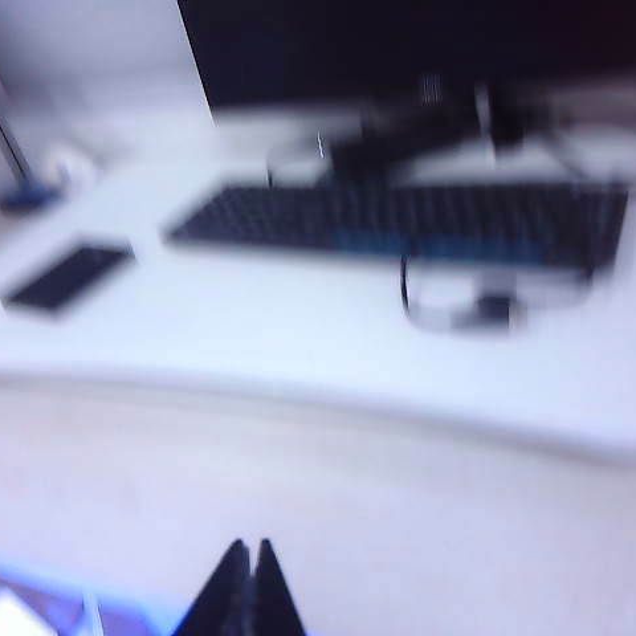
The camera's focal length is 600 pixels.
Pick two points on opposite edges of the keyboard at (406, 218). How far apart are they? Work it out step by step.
Physical span ≈ 42.2 cm
Edges: (196, 208), (620, 229)
Span in the image = √((620 − 196)² + (229 − 208)²) = 425 px
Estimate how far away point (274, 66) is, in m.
0.669
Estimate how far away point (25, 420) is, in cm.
55.4
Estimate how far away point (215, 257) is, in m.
0.614
